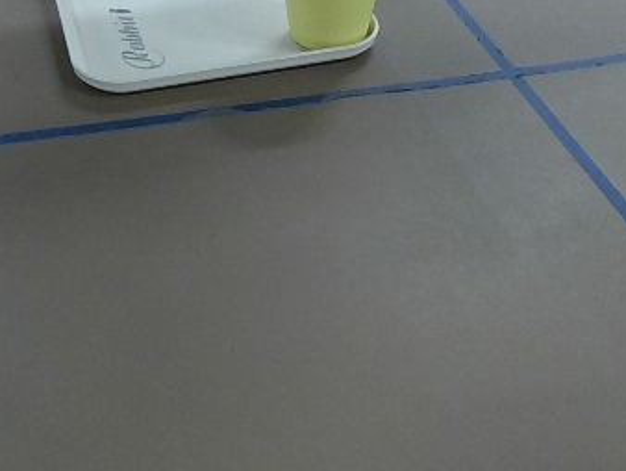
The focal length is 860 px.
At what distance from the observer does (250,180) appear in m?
0.510

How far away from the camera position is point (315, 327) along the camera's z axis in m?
0.431

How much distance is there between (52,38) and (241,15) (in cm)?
14.0

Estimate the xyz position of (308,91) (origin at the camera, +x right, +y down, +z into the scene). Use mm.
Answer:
(-3, -98, 581)

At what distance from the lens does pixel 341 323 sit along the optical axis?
43.3 cm

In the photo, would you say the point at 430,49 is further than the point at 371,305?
Yes

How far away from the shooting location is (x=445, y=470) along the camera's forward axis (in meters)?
0.376

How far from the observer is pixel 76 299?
437 millimetres

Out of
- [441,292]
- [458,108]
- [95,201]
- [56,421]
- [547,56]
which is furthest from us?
[547,56]

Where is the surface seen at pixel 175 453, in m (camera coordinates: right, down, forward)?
(-0.060, 0.094, 0.376)

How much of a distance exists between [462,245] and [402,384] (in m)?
0.104

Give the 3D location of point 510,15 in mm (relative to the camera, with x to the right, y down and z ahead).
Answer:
(155, -173, 668)

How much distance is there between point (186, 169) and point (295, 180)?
0.066 meters

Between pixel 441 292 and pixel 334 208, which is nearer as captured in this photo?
pixel 441 292

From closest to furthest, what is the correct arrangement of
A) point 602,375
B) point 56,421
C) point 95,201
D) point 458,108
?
point 56,421, point 602,375, point 95,201, point 458,108

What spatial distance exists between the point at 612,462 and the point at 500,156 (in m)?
0.215

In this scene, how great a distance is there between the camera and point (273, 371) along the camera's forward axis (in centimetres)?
41.0

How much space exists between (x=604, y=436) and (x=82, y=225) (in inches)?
11.41

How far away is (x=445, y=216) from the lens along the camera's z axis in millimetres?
496

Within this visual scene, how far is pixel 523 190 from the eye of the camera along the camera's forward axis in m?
0.515

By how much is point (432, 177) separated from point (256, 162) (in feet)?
0.353

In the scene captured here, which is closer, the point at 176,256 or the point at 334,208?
the point at 176,256

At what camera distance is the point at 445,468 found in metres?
0.377
